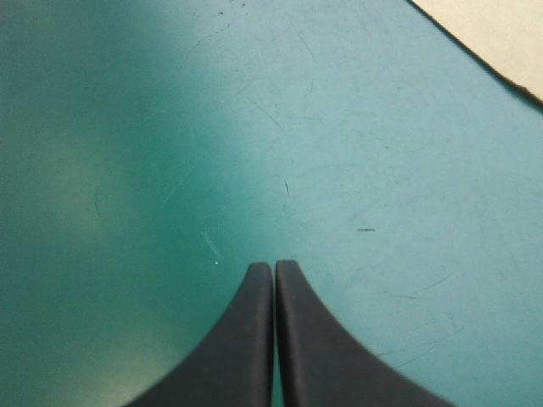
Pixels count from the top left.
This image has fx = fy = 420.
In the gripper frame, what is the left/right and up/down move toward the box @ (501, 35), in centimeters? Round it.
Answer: Move the gripper 14 centimeters to the right and 6 centimeters up.
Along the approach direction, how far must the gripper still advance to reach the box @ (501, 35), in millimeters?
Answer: About 173 millimeters.
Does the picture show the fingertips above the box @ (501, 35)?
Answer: No.
